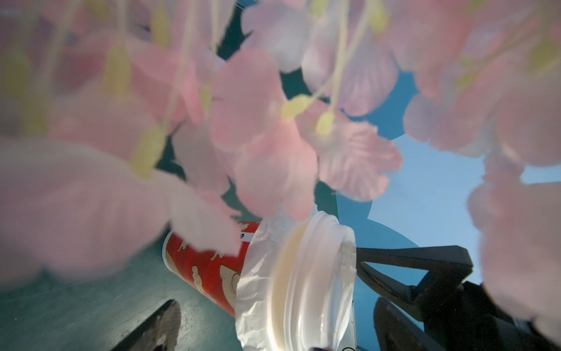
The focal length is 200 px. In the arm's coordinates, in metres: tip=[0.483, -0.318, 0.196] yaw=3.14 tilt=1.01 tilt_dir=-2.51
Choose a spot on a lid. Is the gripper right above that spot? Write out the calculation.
Lid: at (318, 305)
Spot straight below the gripper: (262, 289)
Offset right in the picture ~ 0.017 m
Offset up in the picture ~ -0.007 m
Picture right, in the arm's axes = (cos(yaw), sin(yaw)) = (cos(3.14), sin(3.14)) = (-1.000, 0.002)
Picture up, in the arm's axes = (-sin(yaw), cos(yaw)) = (-0.002, -1.000)
Move = offset right * picture right + offset up * picture up = 0.017 * (-1.000, 0.002) + (-0.007) * (-0.002, -1.000) = (-0.017, 0.007) m
New position = tip + move = (0.483, -0.318) + (-0.017, 0.007) = (0.466, -0.311) m
Distance to move = sqrt((-0.017)**2 + 0.007**2) = 0.018 m
Lined up (within 0.02 m)? 0.018 < 0.02, so yes
